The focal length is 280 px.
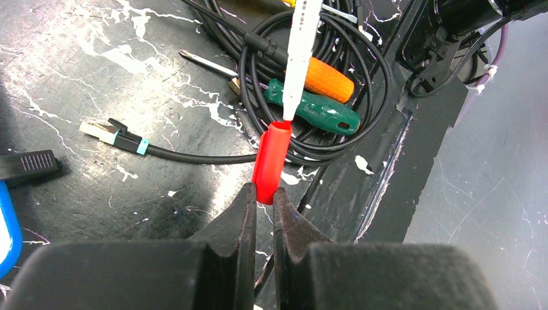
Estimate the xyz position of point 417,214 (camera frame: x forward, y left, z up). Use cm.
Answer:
(30.5, -16.4, -6.2)

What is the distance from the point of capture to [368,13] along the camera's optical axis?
0.304 meters

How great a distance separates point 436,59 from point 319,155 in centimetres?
21.3

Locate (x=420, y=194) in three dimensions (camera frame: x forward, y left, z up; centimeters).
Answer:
(30.9, -16.9, -4.0)

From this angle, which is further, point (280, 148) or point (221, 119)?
point (221, 119)

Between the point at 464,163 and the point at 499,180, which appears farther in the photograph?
the point at 499,180

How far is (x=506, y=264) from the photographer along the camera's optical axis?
36.0cm

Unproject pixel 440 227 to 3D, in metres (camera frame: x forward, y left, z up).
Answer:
(0.317, -0.197, -0.079)

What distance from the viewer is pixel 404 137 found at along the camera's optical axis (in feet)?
1.009

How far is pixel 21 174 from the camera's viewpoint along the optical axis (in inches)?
5.93

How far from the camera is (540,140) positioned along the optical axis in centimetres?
41.7

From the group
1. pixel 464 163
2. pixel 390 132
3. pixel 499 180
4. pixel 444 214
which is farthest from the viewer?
pixel 499 180

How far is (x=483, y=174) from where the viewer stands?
357 mm

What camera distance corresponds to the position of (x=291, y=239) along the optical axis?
0.079 metres

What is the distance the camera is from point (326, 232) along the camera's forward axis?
0.260 m

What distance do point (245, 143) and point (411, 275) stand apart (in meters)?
0.207

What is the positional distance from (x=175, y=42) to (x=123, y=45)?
3.8cm

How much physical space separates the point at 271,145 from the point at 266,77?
12.5 centimetres

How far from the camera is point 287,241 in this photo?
7.8 centimetres

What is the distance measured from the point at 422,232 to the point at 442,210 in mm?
41

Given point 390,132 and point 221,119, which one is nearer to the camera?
point 221,119

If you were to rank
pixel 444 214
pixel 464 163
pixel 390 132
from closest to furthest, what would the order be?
pixel 390 132, pixel 444 214, pixel 464 163

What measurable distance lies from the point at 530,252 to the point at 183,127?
485 millimetres
